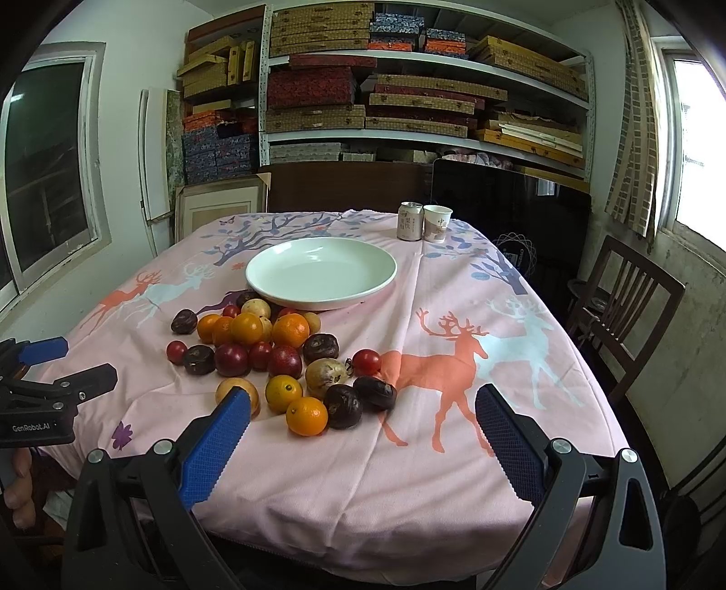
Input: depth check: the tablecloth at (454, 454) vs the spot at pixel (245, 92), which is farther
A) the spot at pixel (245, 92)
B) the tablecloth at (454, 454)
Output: A)
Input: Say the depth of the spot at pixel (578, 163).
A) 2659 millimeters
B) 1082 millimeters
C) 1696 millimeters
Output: B)
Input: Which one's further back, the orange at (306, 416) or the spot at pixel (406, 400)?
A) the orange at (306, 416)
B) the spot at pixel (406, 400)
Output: B)
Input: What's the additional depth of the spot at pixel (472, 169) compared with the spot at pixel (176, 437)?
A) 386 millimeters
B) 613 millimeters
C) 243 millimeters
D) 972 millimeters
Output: D)
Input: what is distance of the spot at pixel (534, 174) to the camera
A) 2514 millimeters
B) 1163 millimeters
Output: B)
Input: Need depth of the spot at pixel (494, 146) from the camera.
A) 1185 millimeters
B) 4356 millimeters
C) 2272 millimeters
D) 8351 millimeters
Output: A)
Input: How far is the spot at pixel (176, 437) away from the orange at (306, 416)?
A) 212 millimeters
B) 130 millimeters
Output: B)
